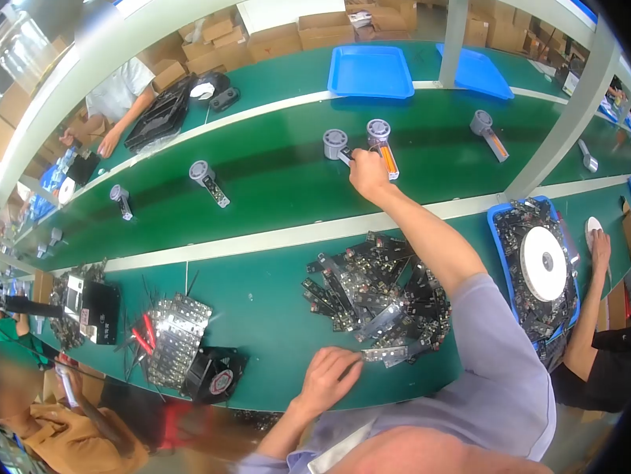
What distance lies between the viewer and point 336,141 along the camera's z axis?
0.54m

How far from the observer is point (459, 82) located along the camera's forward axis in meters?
0.58

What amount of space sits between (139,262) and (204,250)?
9.03 inches

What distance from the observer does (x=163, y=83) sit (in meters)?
1.91

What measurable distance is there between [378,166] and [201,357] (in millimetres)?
479

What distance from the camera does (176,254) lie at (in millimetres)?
554

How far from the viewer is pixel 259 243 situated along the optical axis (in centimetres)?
53.0

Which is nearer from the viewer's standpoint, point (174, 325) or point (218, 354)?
point (218, 354)

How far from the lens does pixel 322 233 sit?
503 millimetres

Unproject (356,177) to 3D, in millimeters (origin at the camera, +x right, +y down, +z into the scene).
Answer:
(82, -118, 468)

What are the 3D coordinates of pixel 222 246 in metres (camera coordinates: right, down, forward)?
(-0.221, 0.023, 0.547)

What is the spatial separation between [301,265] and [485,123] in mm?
629

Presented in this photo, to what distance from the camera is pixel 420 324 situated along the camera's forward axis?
40.7 cm

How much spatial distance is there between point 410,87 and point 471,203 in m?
0.40

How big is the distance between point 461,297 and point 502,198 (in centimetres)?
38.0

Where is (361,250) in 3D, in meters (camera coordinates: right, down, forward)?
(0.090, 0.027, 0.477)

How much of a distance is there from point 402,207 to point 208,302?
0.45 m

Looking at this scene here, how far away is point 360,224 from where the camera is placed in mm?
493

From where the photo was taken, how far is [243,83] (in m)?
0.88
